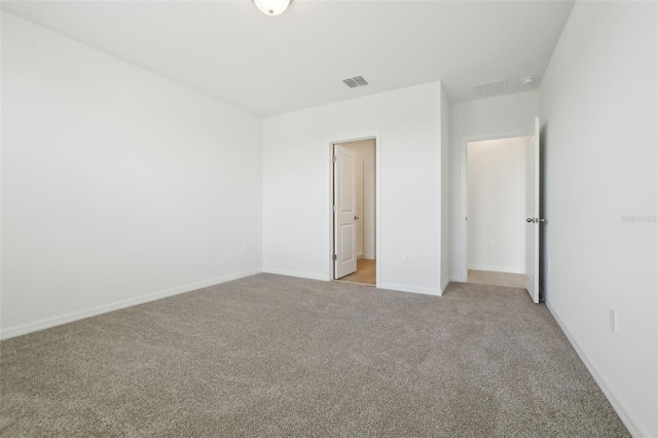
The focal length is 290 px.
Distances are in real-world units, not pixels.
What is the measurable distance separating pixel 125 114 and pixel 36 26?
86 centimetres

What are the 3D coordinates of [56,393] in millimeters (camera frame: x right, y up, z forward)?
(-1479, -944, 1548)

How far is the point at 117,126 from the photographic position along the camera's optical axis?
2926mm

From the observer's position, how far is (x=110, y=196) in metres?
2.88

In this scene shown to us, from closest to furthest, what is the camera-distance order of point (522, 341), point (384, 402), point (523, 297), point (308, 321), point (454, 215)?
point (384, 402)
point (522, 341)
point (308, 321)
point (523, 297)
point (454, 215)

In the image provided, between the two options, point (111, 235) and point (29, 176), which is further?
point (111, 235)

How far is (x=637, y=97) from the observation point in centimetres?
127

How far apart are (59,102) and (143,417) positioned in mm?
2742

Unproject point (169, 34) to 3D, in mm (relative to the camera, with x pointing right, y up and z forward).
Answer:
(-1420, 1640, 2539)

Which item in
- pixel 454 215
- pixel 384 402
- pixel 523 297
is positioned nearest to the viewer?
pixel 384 402

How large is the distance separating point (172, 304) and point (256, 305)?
0.92 metres

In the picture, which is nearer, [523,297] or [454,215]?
[523,297]

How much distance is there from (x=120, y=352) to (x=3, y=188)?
5.31 feet

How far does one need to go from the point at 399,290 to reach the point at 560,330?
163 centimetres

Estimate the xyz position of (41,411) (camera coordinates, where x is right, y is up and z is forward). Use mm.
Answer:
(-1410, -946, 1402)

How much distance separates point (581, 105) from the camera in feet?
6.52

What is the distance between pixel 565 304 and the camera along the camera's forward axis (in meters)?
2.29

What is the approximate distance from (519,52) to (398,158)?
155 cm

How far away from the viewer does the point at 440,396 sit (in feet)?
4.92

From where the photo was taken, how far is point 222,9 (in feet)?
7.29

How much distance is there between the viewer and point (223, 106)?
410 centimetres

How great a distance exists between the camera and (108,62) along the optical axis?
2.85 meters

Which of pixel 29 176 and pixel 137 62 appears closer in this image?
pixel 29 176
